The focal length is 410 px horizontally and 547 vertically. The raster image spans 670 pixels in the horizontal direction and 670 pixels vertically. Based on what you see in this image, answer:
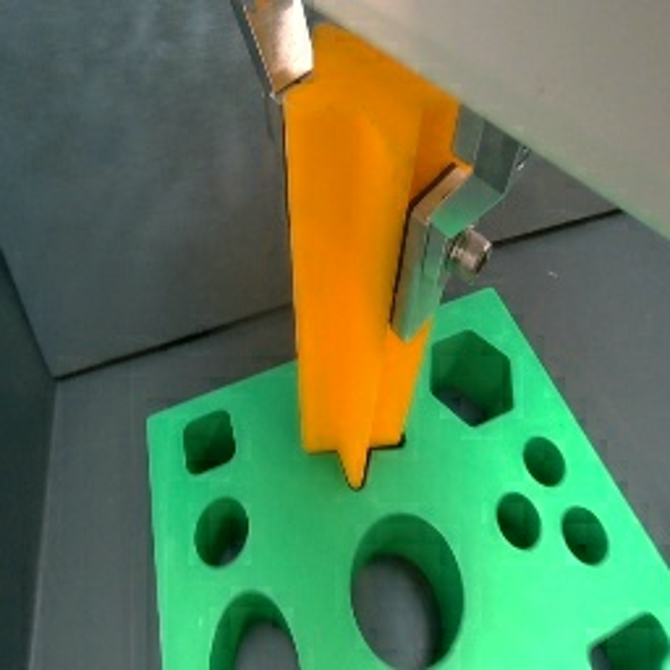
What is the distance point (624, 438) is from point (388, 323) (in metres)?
0.225

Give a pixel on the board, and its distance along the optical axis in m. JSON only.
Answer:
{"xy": [263, 467], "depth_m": 0.218}

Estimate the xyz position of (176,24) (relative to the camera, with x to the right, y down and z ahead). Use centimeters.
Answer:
(-10.7, -16.8, 29.0)

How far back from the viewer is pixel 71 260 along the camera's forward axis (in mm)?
294

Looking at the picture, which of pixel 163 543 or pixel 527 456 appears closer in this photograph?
pixel 163 543

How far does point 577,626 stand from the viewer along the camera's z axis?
0.590ft

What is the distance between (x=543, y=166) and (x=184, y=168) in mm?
304

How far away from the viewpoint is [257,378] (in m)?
0.245

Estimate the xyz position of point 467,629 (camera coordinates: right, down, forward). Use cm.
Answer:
(6.2, 9.7, 18.0)

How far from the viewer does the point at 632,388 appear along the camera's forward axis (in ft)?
0.973

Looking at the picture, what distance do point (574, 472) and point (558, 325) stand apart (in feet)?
0.453

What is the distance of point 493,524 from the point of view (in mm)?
202

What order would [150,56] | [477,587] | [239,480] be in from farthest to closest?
1. [150,56]
2. [239,480]
3. [477,587]

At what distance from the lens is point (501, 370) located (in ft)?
0.845

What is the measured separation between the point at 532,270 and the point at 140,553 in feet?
1.122

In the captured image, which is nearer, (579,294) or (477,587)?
(477,587)

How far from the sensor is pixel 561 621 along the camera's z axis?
0.593 ft

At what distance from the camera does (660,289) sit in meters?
0.344
